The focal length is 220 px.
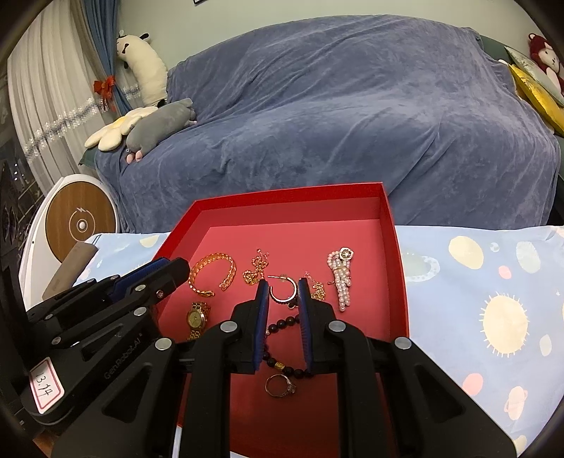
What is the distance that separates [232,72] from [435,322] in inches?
52.14

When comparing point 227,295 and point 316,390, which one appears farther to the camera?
point 227,295

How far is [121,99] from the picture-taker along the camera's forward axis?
3.504 feet

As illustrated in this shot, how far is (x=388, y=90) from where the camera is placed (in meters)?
0.67

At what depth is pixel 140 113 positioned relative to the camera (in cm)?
92.5

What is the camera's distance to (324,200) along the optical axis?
0.774 feet

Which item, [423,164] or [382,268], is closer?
[382,268]

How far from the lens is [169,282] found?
0.12m

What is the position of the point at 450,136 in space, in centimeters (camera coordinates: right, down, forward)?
(48.6, -26.6, 44.5)

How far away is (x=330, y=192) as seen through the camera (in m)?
0.23

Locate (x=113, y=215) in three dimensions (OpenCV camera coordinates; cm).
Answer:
(-93.2, -7.3, 93.2)

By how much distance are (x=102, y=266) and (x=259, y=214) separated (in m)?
0.32

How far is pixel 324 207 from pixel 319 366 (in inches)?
7.61

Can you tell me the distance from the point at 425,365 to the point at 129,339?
0.11 metres

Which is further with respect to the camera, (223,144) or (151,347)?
(223,144)

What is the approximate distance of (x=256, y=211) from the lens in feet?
0.88

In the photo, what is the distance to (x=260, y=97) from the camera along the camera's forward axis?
2.897 feet

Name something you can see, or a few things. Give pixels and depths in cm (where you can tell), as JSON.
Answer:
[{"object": "gold watch", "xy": [196, 319], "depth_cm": 18.3}, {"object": "thin gold chain", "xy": [257, 270]}, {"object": "red tray", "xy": [397, 253], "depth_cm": 14.0}, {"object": "light blue patterned cloth", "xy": [494, 299]}, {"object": "dark bead bracelet", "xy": [282, 322]}, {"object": "gold hoop earring", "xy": [282, 291]}]
